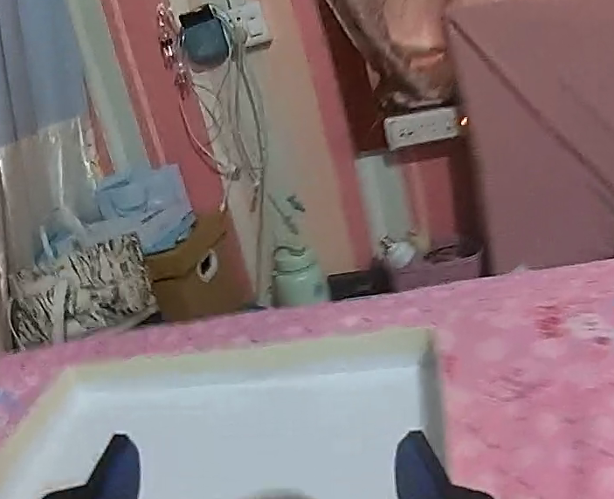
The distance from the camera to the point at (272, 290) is 119.5 centimetres.
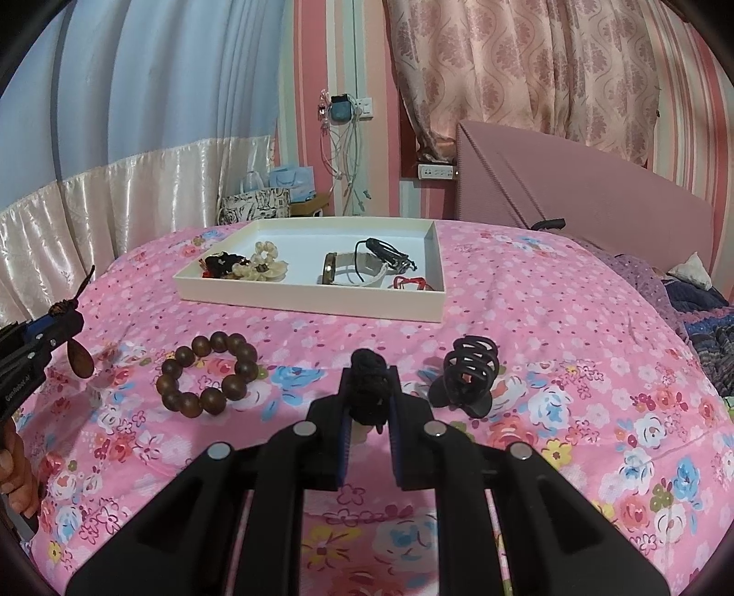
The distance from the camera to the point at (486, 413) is 17.0 centimetres.
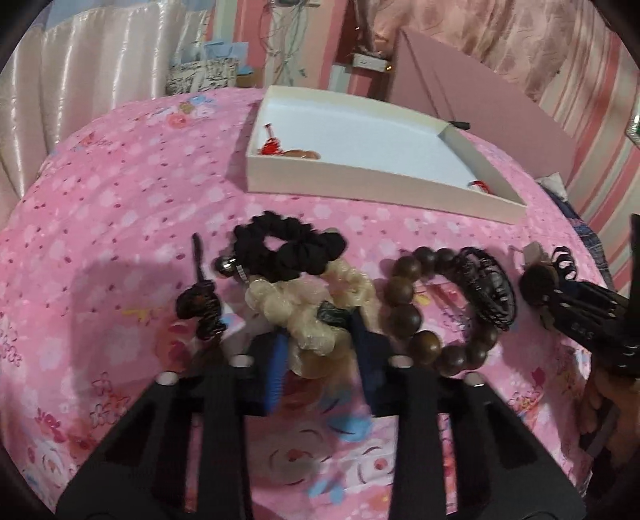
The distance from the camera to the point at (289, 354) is 10.4 centimetres.
